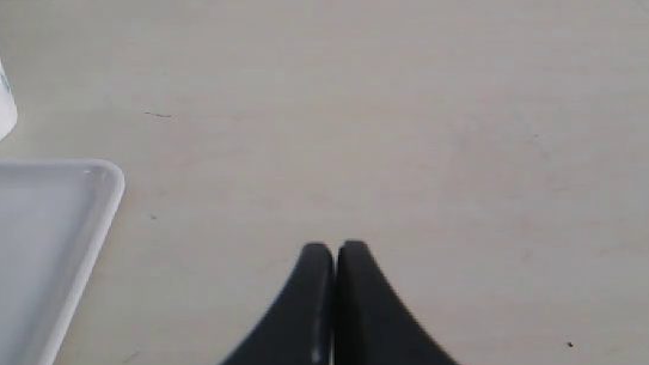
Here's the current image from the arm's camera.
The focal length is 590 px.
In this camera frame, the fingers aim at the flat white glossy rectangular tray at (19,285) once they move down.
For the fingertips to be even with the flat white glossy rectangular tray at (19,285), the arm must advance 17.1 cm.
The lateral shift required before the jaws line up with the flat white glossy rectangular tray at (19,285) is 17.0 cm to the left.
